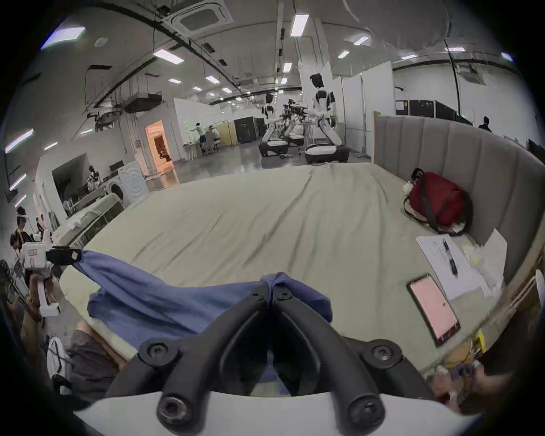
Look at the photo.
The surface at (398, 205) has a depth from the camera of 47.9 cm.
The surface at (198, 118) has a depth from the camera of 633.3 cm.
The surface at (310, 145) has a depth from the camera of 250.3 cm.
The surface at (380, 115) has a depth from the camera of 75.5 cm.
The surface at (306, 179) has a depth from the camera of 80.0 cm.
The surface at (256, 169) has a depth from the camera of 302.3 cm.
